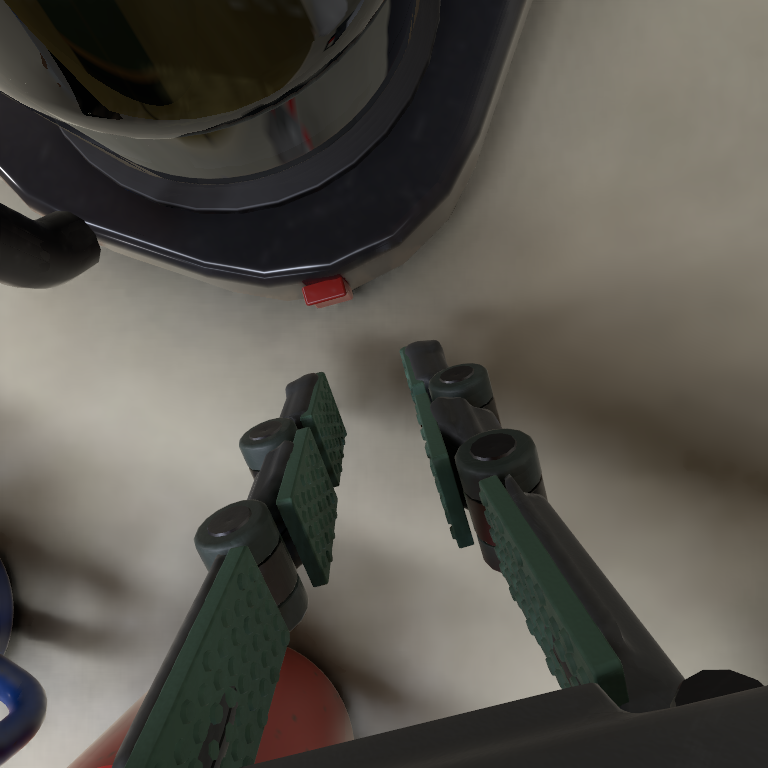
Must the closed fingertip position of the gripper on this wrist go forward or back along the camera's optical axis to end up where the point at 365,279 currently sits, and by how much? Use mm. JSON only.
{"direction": "forward", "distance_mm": 32}

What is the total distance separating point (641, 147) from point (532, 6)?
2.62 inches

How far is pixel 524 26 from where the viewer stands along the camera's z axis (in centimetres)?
21.1

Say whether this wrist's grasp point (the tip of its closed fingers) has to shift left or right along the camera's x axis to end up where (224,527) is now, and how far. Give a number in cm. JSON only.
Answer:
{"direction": "left", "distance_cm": 2.8}

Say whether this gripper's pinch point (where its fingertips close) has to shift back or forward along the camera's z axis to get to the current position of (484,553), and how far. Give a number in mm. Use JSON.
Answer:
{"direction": "back", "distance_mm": 53}

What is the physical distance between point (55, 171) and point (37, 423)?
0.318ft

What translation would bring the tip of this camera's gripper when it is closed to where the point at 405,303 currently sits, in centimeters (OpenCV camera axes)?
(1.1, -4.0, 4.2)

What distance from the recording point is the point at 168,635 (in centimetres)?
21.6

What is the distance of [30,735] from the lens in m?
0.18

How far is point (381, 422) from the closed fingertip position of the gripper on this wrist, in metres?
0.04

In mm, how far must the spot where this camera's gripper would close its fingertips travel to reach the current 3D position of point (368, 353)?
48

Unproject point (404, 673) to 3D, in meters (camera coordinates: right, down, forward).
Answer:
(0.008, 0.106, 0.208)

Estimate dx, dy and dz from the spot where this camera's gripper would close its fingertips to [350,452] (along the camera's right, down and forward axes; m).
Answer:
(-0.009, 0.015, 0.042)

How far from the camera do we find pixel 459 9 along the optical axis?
0.18 m

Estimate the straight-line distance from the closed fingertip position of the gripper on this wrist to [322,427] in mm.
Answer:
17

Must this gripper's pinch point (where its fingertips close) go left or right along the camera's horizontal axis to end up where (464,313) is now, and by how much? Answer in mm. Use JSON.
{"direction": "right", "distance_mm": 33}

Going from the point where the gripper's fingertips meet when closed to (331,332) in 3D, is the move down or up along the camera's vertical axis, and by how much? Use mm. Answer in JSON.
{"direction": "up", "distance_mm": 30}

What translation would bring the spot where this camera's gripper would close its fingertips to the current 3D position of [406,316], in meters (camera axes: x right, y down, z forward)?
(0.012, -0.036, 0.042)

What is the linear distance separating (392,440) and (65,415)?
128mm

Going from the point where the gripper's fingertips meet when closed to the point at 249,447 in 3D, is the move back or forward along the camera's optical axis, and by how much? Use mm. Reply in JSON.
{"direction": "back", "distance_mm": 24}
